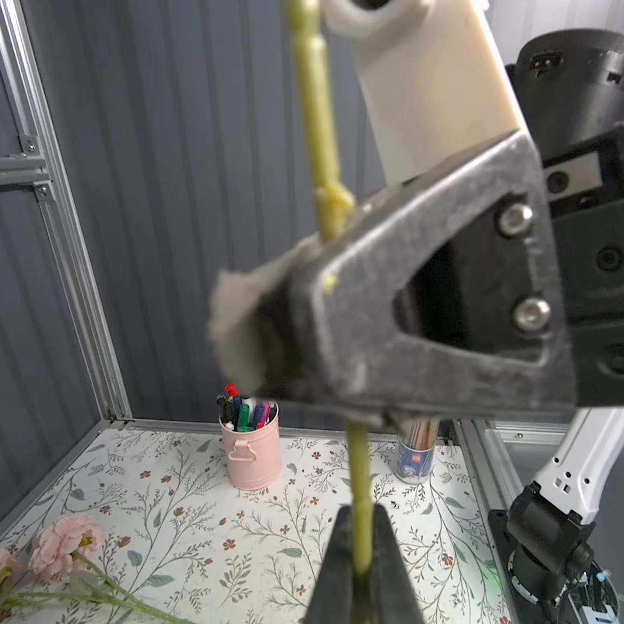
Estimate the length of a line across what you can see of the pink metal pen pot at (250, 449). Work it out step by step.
Actual size: about 8.4 cm
Opposite edges: (226, 458), (279, 450)
Size in pixels = sqrt((279 - 226)^2 + (458 - 450)^2) = 54 px
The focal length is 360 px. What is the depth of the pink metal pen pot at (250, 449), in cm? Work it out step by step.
Distance = focal length * actual size / size in pixels = 360 * 8.4 / 54 = 56.0 cm
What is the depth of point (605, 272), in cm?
9.3
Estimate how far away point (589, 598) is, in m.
0.473
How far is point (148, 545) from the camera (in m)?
0.508
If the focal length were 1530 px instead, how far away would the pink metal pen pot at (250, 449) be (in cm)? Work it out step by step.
Distance = focal length * actual size / size in pixels = 1530 * 8.4 / 54 = 238.0 cm
